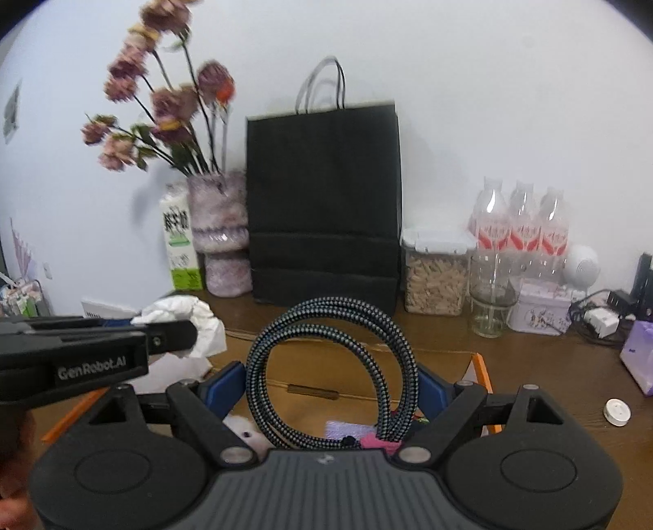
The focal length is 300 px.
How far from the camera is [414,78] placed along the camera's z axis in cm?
41.3

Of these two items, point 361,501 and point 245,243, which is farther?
point 245,243

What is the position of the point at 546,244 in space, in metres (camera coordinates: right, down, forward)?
(0.374, -0.084, 0.416)

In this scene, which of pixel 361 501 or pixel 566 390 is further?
pixel 566 390

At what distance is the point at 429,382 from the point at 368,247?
1.165 ft

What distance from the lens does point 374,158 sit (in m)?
0.396

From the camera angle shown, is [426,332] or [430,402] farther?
[426,332]

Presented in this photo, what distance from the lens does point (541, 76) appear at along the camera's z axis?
0.329 meters

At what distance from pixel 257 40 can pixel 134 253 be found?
670 mm

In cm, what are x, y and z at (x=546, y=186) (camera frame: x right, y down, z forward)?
(39.2, -19.3, 41.5)

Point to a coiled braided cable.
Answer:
(332,366)

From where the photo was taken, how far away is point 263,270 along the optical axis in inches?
20.46

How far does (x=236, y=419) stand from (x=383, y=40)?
1.992 feet

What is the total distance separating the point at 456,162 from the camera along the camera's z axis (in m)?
0.456

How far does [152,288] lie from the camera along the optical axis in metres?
0.796

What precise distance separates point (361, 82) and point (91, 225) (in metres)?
0.951

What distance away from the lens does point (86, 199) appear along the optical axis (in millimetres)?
761

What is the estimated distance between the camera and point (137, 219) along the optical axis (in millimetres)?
716
